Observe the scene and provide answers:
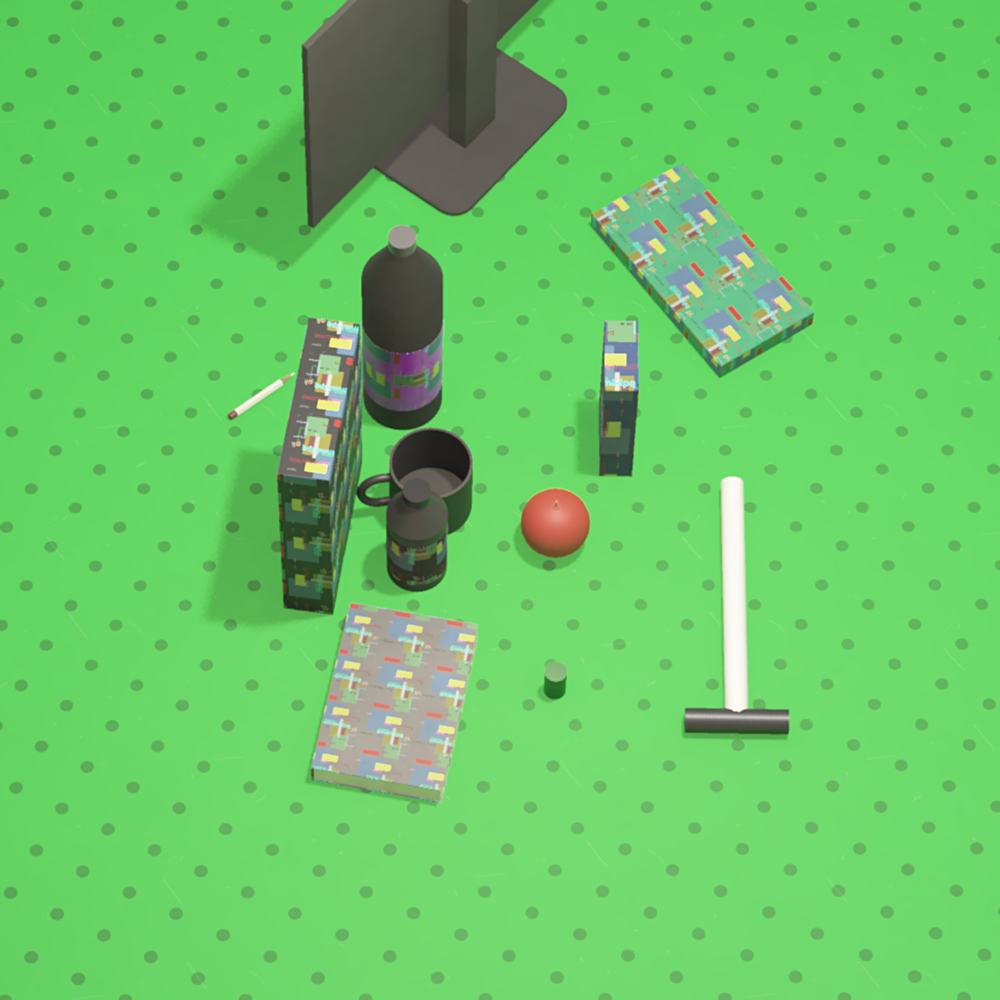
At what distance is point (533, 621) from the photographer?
4856 millimetres

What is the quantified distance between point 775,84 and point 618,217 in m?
0.28

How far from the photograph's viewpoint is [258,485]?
4.94 metres

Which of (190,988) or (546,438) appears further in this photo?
(546,438)

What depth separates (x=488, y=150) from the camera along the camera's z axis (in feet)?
16.95

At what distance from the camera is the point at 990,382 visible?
5025 mm

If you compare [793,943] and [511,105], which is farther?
[511,105]

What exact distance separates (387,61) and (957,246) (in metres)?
0.70

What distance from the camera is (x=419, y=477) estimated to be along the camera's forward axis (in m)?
4.94

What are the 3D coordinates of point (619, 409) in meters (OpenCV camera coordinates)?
(0.128, -0.097, 4.835)

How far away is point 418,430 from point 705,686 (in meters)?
0.42

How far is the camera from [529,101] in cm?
520.3

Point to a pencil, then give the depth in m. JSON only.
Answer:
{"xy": [258, 397], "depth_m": 4.990}

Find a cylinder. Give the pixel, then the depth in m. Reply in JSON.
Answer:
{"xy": [555, 680], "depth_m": 4.773}

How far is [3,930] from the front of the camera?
4655 mm

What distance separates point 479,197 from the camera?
513.4 cm

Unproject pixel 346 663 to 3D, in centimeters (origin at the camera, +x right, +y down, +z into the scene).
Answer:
(-16.3, 17.3, 479.3)

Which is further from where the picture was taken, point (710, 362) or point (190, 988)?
point (710, 362)

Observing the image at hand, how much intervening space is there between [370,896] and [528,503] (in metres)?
0.48
